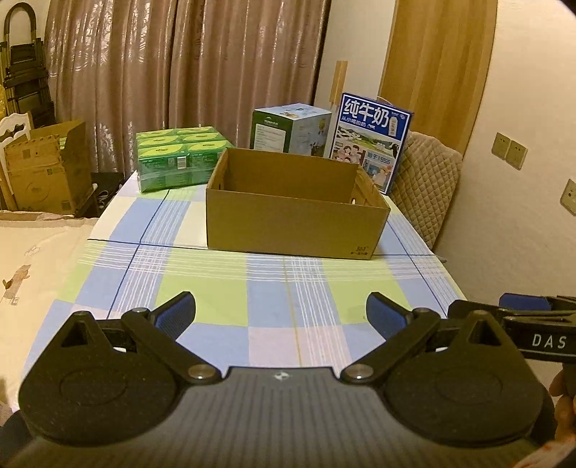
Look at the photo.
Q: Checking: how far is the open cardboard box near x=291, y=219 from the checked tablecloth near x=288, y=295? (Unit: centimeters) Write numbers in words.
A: thirteen centimetres
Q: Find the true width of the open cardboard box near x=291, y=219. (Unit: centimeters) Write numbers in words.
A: thirty-three centimetres
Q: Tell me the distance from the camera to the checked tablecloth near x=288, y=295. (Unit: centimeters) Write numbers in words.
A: forty-four centimetres
